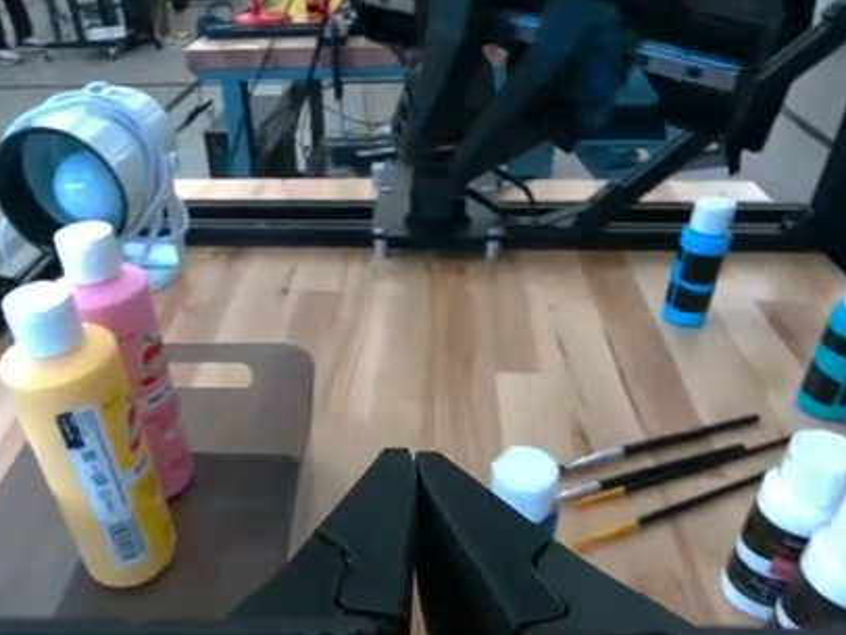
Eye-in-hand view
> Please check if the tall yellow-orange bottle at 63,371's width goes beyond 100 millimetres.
No.
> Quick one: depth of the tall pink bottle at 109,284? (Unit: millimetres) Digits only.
332
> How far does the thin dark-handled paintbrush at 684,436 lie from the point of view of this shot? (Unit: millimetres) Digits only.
433
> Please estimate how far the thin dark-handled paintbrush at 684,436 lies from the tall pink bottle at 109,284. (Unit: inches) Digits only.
14.1
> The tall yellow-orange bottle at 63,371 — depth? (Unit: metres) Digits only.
0.278
